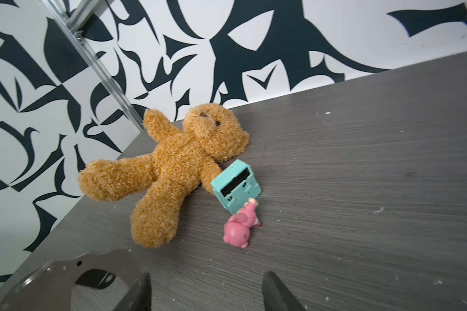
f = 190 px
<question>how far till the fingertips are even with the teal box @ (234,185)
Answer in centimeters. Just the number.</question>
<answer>18</answer>
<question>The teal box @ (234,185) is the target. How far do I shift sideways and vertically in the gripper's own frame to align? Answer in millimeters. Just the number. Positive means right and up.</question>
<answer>41, -57</answer>
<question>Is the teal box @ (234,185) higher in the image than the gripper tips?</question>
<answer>yes</answer>
